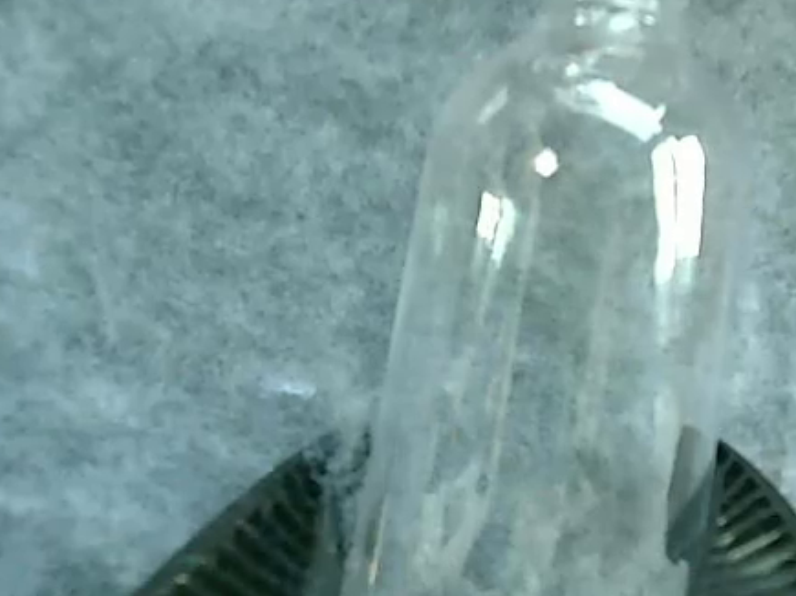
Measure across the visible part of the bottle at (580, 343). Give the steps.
Actual span ≈ 5.4 cm
Edges: (398, 308), (719, 370)
Span in pixels = sqrt((719 - 398)^2 + (370 - 308)^2) = 327 px
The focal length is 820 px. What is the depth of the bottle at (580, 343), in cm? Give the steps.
Distance = focal length * actual span / span in pixels = 820 * 5.4 / 327 = 13.5 cm
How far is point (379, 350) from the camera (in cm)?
12.3
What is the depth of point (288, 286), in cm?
12.0
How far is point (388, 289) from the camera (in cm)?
12.3
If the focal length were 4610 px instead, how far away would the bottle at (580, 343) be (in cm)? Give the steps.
Distance = focal length * actual span / span in pixels = 4610 * 5.4 / 327 = 76.1 cm
